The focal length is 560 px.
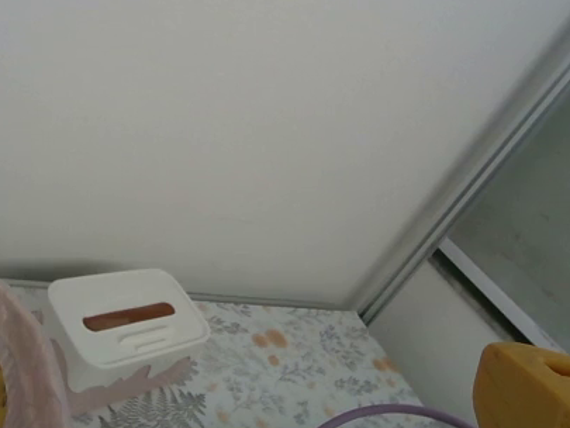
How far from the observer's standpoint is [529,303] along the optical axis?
3.362 ft

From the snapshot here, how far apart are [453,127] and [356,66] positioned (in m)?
0.296

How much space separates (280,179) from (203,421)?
1.218ft

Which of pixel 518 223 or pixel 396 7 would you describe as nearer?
pixel 396 7

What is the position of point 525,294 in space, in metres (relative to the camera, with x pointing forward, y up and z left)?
(1.032, -0.139, -0.420)

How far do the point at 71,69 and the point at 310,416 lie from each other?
572 millimetres

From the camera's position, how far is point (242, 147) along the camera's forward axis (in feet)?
2.601

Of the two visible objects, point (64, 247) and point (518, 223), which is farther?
point (518, 223)

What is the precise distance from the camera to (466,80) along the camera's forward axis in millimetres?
949

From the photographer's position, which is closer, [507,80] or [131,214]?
[131,214]

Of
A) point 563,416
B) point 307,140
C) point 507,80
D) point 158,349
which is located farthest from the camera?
point 507,80

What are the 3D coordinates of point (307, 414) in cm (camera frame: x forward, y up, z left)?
(81.8, -28.3, -3.0)

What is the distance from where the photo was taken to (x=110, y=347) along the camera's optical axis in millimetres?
581

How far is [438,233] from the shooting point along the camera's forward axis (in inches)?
43.95

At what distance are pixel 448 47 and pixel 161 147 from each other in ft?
1.570

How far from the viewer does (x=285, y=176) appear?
877 millimetres

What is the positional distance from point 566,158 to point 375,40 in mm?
445

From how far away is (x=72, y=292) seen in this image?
1.997ft

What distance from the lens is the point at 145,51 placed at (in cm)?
62.1

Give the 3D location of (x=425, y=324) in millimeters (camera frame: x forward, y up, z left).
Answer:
(1170, -220, -280)

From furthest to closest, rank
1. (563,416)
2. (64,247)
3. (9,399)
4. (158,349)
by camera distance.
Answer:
(64,247), (158,349), (9,399), (563,416)

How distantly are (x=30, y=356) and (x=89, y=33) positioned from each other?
42.0cm

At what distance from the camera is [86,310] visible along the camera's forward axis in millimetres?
603
